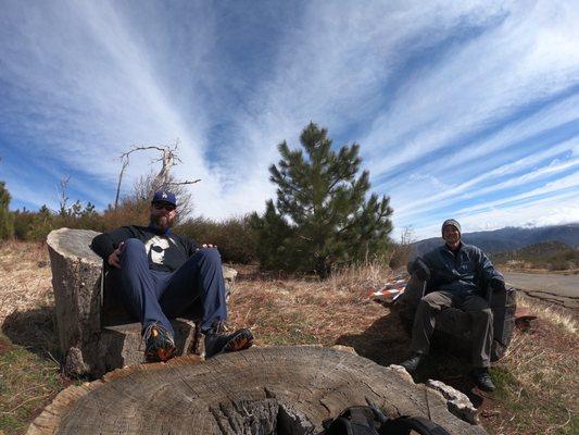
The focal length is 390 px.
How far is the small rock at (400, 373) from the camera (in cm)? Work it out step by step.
Edges: (389, 365), (415, 383)
True size ≈ 17.1 cm
Apparent size = √((415 − 389)² + (383 − 365)²) = 32 px
Distance = focal length × true size / apparent size = 390 × 17.1 / 32 = 208.4 cm
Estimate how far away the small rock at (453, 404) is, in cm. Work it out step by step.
Edges: (427, 380), (478, 422)
True size ≈ 38.9 cm
Apparent size = √((478 − 427)² + (422 − 380)²) = 66 px
Distance = focal length × true size / apparent size = 390 × 38.9 / 66 = 229.9 cm
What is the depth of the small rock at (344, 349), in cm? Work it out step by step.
Edges: (331, 347), (357, 353)
True size ≈ 14.3 cm
Apparent size = √((357 − 331)² + (353 − 347)²) = 27 px
Distance = focal length × true size / apparent size = 390 × 14.3 / 27 = 206.6 cm
